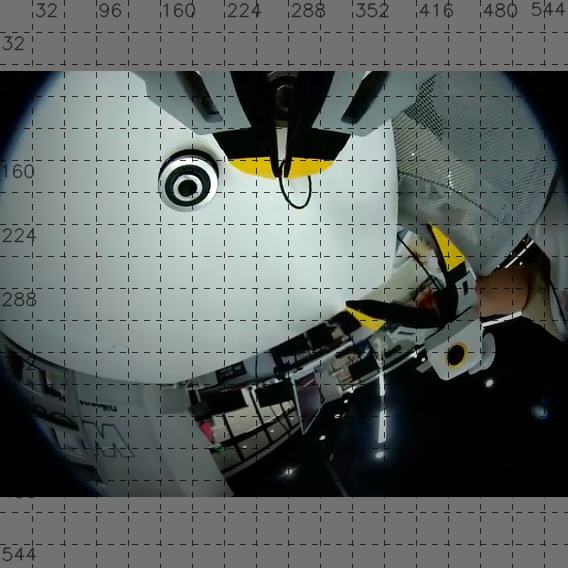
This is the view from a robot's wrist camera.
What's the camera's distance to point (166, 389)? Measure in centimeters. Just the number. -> 151.2
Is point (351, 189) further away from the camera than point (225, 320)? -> no
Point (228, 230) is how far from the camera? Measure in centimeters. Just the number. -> 16.8
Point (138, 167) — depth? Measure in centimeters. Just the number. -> 8.7
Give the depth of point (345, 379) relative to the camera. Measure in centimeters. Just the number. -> 387.6
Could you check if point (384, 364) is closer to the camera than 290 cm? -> no
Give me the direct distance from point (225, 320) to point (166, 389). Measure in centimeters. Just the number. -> 209.1
